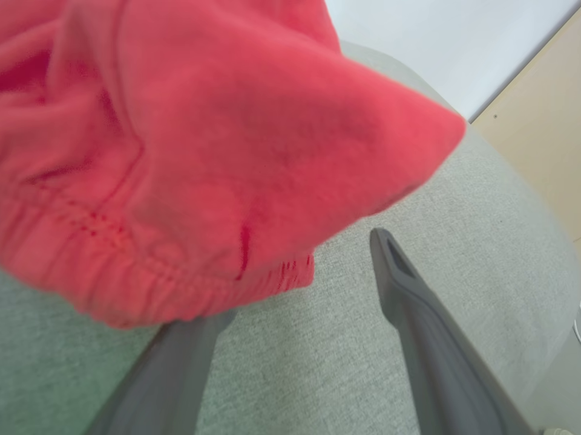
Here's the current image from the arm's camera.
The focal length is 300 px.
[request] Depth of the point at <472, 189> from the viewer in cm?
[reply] 30.2 cm
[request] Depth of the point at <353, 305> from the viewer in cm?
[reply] 15.1 cm
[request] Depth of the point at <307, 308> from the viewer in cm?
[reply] 13.8 cm
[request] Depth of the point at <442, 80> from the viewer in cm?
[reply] 86.7 cm
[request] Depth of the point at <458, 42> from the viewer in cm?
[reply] 77.2 cm
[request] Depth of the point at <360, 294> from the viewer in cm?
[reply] 15.7 cm
